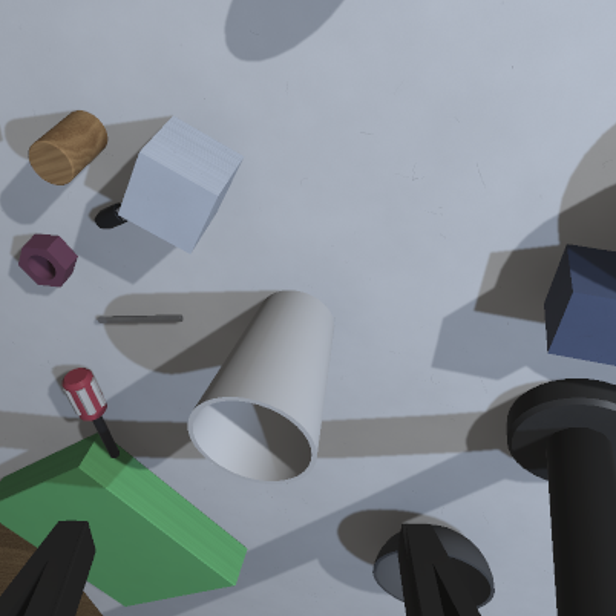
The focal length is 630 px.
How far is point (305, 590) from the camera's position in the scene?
2.250 feet

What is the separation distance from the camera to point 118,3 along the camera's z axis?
0.321 m

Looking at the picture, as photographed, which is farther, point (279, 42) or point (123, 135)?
point (123, 135)

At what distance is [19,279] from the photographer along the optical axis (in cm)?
47.1

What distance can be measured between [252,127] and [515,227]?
155mm

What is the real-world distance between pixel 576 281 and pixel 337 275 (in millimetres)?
140

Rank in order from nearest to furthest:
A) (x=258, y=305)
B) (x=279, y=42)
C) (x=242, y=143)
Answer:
1. (x=279, y=42)
2. (x=242, y=143)
3. (x=258, y=305)

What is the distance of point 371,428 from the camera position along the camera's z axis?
48.7cm

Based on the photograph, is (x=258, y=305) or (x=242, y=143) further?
(x=258, y=305)

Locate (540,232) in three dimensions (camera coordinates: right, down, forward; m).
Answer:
(0.127, -0.042, 0.349)

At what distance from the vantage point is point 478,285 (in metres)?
0.381

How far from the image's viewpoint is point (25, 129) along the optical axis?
0.383 meters

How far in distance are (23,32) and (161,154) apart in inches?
4.15

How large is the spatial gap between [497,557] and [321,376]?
30.3cm

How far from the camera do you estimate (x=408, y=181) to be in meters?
0.348

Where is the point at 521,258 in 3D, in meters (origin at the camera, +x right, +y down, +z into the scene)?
(0.122, -0.028, 0.362)

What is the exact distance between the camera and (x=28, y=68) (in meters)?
0.356
